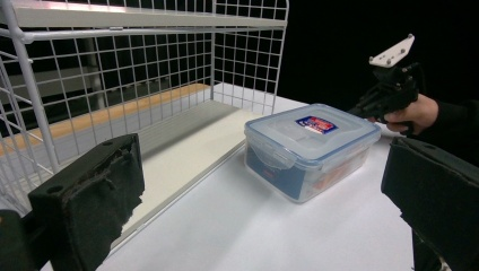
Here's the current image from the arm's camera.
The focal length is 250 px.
Input: With the gripper opened to 20 in, will the container fit between the fingers?
Output: Yes.
Input: So how far away from us is the container in this picture? I need it in inches. A rough figure will do.
Output: 12
